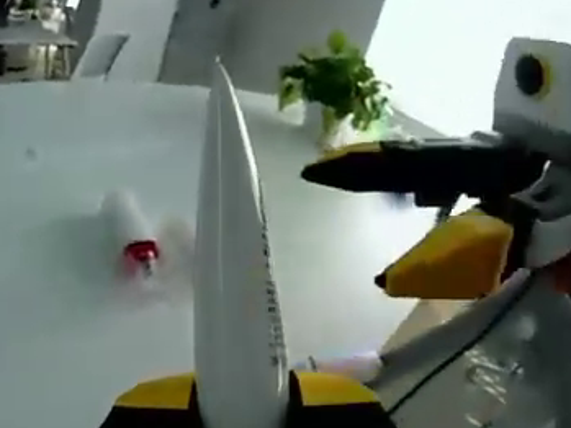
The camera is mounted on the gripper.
Tell me the distance between the camera and the point at (31, 294).
About 10.7 inches
Give me the range from the camera to the point at (324, 23).
About 100.4 inches
Depth comparison between the point at (542, 188) and the point at (138, 92): which is farther?
The point at (138, 92)
The point at (319, 30) — depth?
About 101.8 inches
Quick one: depth of the point at (283, 141)?
About 39.5 inches
What depth does the camera see the point at (169, 8) at?
About 102.9 inches
How far is the point at (169, 8) located from the point at (283, 141)?
About 98.9 inches
